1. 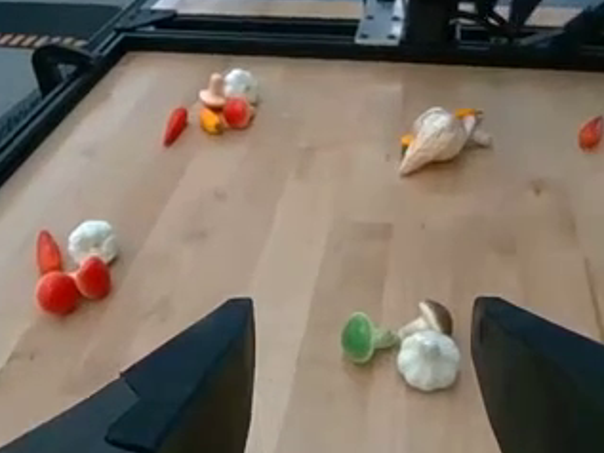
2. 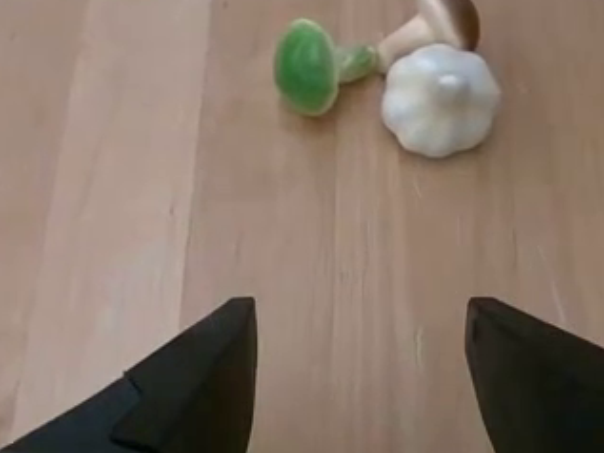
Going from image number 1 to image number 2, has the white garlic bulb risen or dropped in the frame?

risen

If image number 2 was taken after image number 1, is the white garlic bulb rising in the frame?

yes

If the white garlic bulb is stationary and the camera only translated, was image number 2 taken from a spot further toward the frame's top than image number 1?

no

